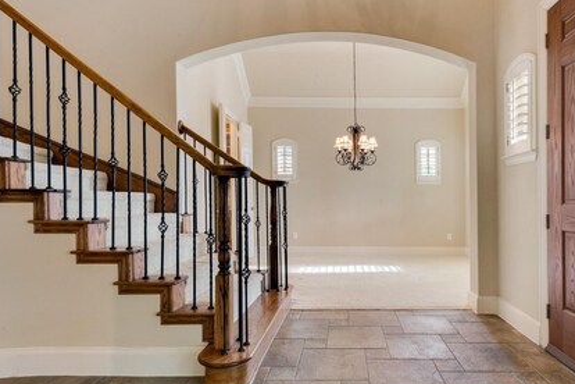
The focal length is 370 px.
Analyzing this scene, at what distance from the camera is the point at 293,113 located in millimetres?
8069

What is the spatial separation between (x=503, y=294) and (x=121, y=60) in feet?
13.3

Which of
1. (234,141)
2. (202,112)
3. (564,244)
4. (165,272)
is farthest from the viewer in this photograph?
(234,141)

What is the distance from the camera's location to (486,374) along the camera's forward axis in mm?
2036

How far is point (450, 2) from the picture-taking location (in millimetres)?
3350

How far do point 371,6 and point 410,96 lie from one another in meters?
4.52

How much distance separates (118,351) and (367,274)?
3685mm

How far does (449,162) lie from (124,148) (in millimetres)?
6275

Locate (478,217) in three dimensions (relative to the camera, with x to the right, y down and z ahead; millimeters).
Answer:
(1803, 242, 3218)

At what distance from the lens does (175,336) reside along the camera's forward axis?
7.84 ft

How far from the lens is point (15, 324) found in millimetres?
2518

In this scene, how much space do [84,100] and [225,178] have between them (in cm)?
230

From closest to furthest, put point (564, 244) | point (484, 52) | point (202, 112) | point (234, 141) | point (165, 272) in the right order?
1. point (564, 244)
2. point (165, 272)
3. point (484, 52)
4. point (202, 112)
5. point (234, 141)

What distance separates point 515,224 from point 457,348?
3.80 feet

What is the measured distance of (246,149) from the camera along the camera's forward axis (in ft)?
22.5

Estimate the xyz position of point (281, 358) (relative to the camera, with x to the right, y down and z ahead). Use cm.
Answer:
(-2, 113, 250)

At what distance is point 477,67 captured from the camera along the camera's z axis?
3.29 metres

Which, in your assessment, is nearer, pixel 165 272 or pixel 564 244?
pixel 564 244

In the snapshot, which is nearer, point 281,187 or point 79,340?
point 79,340

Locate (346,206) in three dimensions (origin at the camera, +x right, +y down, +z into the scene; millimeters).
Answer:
(1321, 324, 7832)

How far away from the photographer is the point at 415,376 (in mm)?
2099

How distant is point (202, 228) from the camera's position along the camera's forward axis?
4.33 m

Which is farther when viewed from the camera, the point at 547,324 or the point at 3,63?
the point at 3,63
